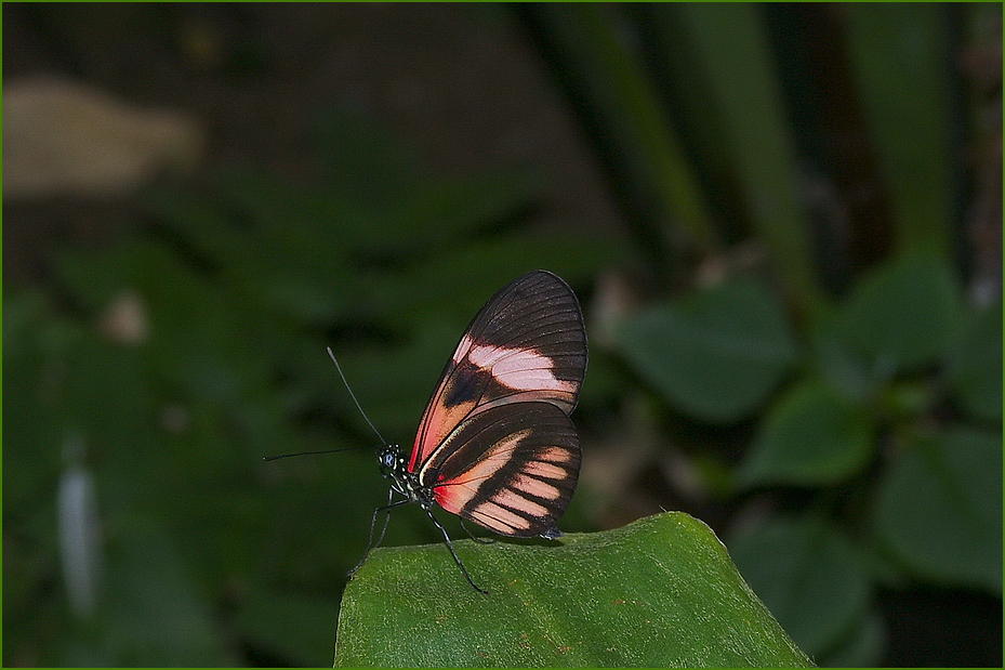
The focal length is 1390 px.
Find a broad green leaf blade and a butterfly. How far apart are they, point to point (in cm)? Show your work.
Broad green leaf blade: pixel (712, 351), depth ≈ 33.3 cm
Butterfly: pixel (500, 418), depth ≈ 20.5 cm
Offset in the image plane ≈ 5.1 cm
Depth offset = 33.3 - 20.5 = 12.8 cm
Total distance = √(offset in the image plane² + depth offset²) = √(5.1² + 12.8²) = 13.8 cm
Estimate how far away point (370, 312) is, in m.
0.390
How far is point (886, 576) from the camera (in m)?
0.321
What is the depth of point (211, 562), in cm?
34.0
